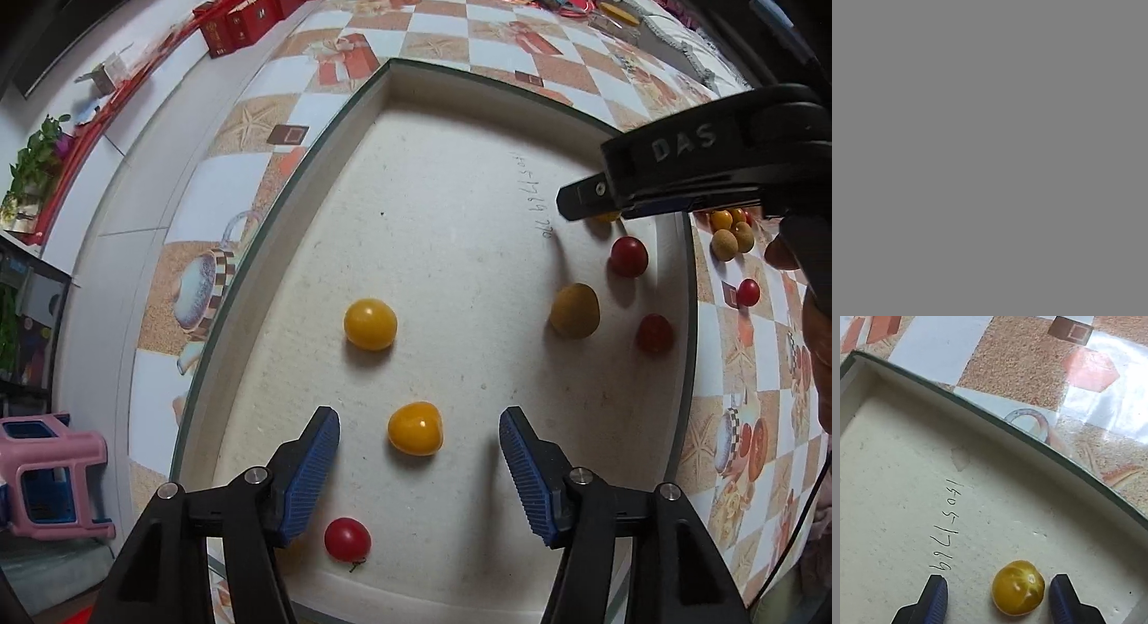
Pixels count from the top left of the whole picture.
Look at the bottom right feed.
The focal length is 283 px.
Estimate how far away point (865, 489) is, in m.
0.155
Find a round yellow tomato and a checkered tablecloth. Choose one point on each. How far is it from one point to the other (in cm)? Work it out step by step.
Round yellow tomato: at (1018, 588), depth ≈ 11.3 cm
Checkered tablecloth: at (1137, 396), depth ≈ 13.3 cm
Gap across the image ≈ 11.7 cm
Depth gap = 13.3 − 11.3 = 2.0 cm
Total distance = √(gap across the image² + depth gap²) = √(11.7² + 2.0²) = 11.9 cm
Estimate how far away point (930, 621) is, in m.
0.093
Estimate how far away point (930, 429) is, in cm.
15.0
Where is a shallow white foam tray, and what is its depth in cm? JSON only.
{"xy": [876, 492], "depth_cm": 15.3}
